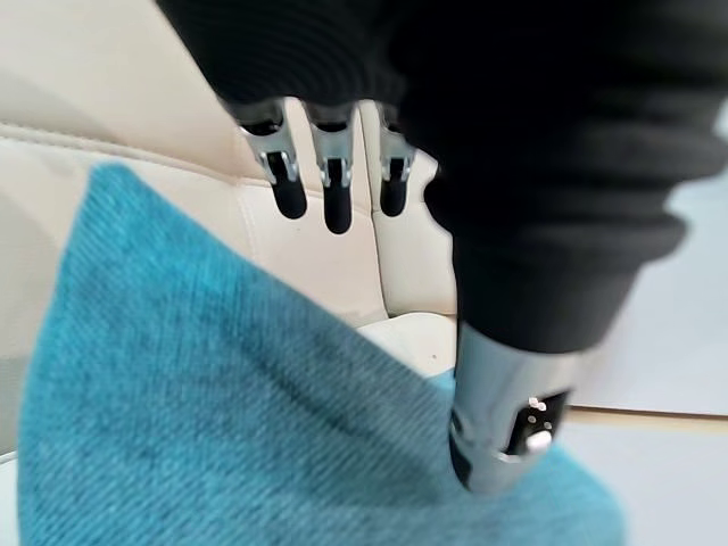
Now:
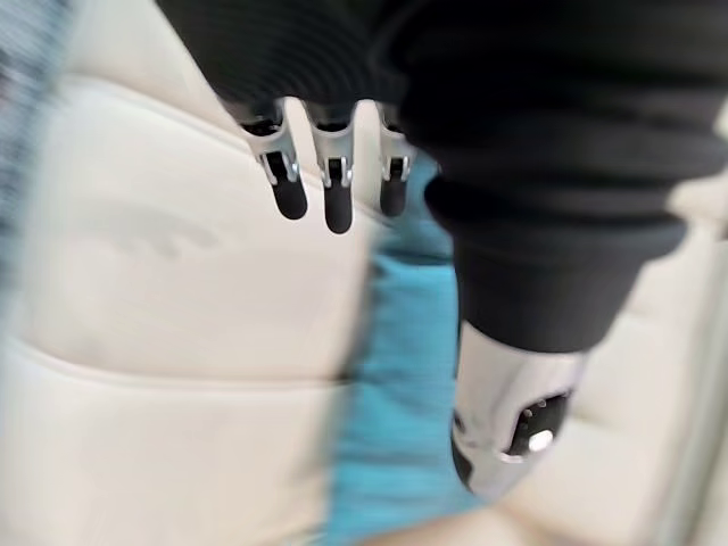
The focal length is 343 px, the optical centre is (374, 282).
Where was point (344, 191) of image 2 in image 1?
on the gripper
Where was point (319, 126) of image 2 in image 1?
on the gripper
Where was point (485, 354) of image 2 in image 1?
on the gripper
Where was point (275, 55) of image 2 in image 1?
on the gripper
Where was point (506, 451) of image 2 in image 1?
on the gripper
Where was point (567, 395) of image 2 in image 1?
on the gripper
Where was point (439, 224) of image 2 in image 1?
on the gripper
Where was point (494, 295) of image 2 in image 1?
on the gripper
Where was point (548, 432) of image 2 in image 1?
on the gripper
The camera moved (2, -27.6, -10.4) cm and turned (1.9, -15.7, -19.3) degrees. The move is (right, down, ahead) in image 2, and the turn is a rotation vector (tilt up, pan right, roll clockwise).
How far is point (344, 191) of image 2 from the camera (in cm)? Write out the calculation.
In image 1: it moves with the camera, so can't triangulate
Depth by eye ~ 15.7 cm
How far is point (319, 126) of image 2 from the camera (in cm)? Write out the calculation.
In image 1: it moves with the camera, so can't triangulate
Depth by eye ~ 12.1 cm
